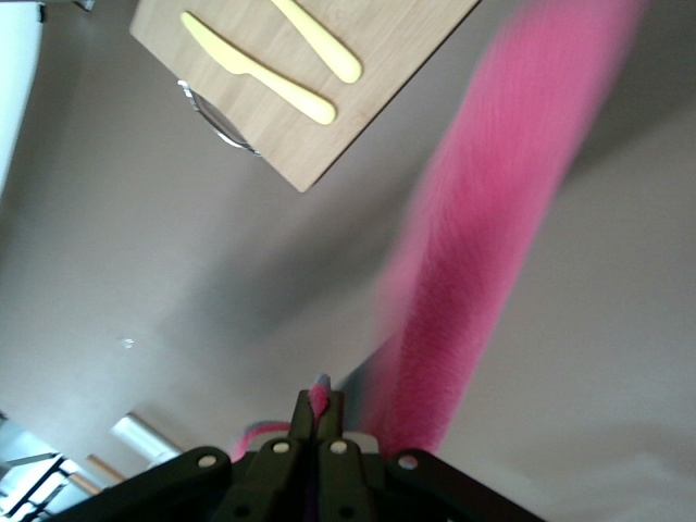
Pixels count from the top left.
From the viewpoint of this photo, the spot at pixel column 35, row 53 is 48 cm away.
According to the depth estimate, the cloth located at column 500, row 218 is 19 cm from the camera.
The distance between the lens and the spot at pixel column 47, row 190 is 60 cm.
